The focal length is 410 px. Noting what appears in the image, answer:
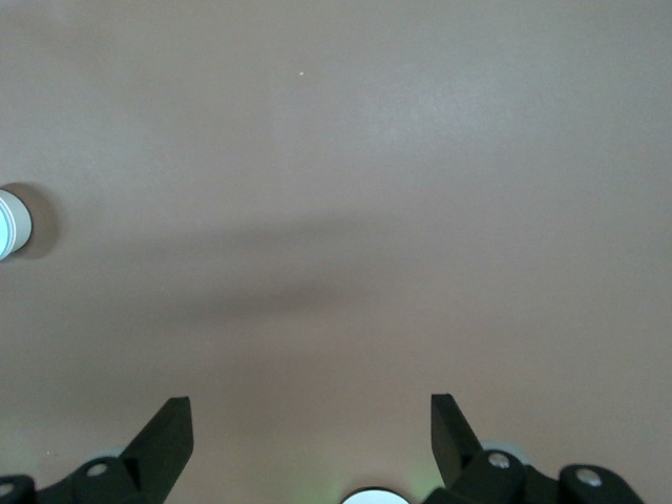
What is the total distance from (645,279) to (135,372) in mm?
815

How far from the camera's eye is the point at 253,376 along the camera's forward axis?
2.199ft

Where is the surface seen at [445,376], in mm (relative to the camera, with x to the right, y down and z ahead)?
(171, 196, 647)

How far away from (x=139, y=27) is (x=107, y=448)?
70.1cm

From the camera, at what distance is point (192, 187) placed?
24.00 inches

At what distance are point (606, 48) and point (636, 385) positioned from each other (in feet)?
1.631

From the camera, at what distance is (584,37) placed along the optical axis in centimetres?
52.3

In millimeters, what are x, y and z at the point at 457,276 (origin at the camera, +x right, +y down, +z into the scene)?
(178, 35, 611)

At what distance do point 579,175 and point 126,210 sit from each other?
2.194 feet

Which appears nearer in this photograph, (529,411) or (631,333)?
(631,333)

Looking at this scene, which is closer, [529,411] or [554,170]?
[554,170]

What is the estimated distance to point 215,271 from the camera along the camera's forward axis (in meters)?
0.636

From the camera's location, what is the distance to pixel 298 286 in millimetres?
632

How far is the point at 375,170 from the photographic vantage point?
583 millimetres

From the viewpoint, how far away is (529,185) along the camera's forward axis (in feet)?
1.879

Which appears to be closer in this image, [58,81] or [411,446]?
[58,81]

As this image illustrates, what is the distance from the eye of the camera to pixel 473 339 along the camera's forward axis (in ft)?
2.067
